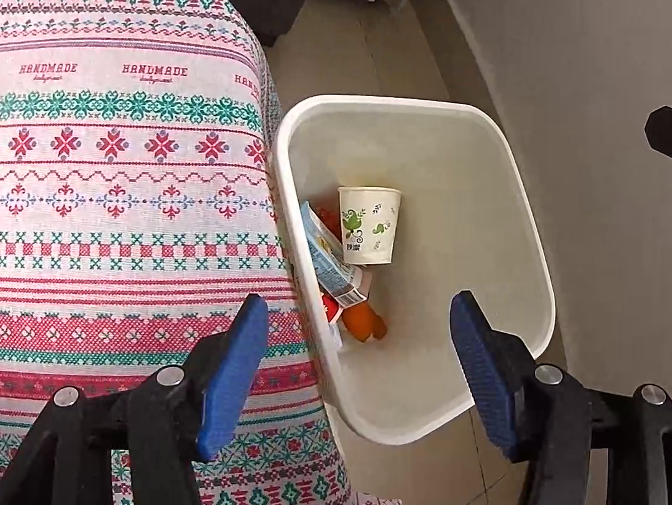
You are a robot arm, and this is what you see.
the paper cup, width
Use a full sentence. The breadth of the paper cup is about 2.4 inches.
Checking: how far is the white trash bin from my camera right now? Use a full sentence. In this image, the depth of the white trash bin is roughly 14.9 inches.
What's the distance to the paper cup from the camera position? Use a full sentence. From the lens, the paper cup is about 15.6 inches away.
